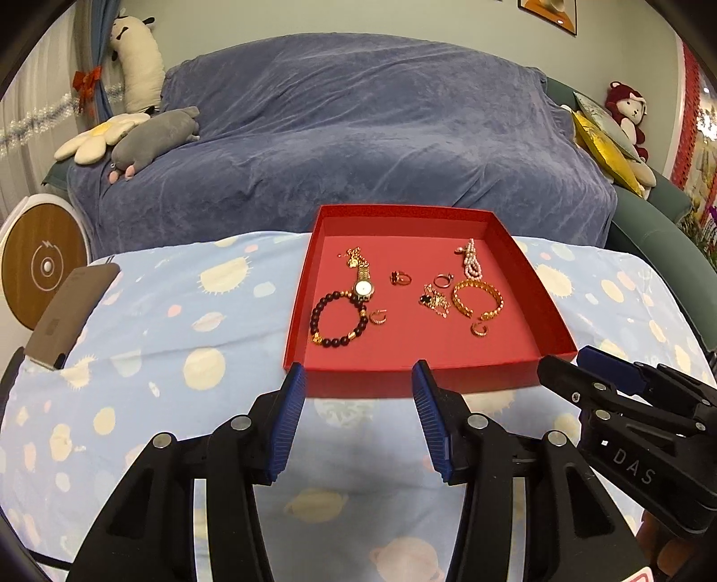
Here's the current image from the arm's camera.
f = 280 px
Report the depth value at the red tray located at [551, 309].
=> 22.0 cm
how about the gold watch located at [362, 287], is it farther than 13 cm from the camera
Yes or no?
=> yes
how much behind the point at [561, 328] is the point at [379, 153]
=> 50.2 cm
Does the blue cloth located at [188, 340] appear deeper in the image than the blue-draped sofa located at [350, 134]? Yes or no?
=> no
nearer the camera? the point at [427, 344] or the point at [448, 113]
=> the point at [427, 344]
